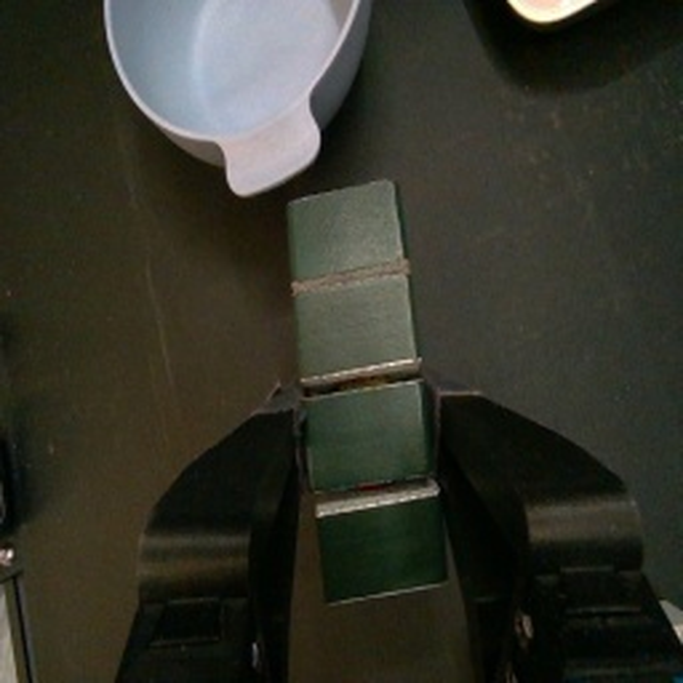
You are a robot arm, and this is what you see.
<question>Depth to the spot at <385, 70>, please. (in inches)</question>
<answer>The spot at <385, 70> sits about 8.3 inches away.</answer>
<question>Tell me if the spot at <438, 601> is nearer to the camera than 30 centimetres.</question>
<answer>Yes.</answer>
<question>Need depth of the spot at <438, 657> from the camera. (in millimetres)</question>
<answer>Somewhere near 173 millimetres.</answer>
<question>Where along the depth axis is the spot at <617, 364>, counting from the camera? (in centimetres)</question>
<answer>I'd estimate 17.4 centimetres.</answer>
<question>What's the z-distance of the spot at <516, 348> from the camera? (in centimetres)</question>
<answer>It's 18.2 centimetres away.</answer>
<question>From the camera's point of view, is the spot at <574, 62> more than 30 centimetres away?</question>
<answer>No.</answer>
